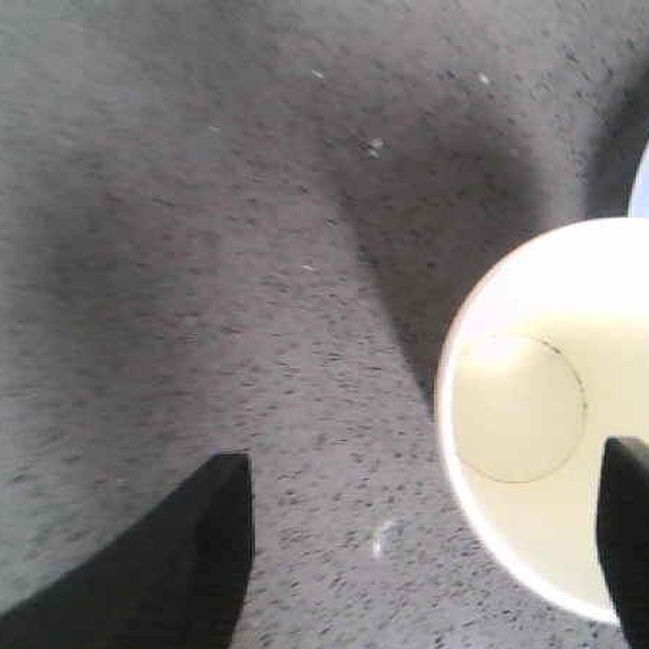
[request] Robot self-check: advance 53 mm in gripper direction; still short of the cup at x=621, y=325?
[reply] yes
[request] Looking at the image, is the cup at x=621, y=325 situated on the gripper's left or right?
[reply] right
